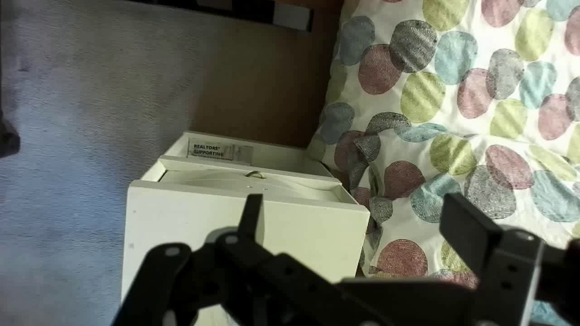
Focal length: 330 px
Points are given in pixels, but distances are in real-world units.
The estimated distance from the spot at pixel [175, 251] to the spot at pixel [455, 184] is 0.89 meters.
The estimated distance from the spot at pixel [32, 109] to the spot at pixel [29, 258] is 0.57 meters.
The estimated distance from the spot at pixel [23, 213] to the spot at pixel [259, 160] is 0.88 meters.
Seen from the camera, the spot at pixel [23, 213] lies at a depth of 1.22 meters.
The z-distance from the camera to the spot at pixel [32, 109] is 1.14 meters.
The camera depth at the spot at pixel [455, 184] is 0.87 meters.
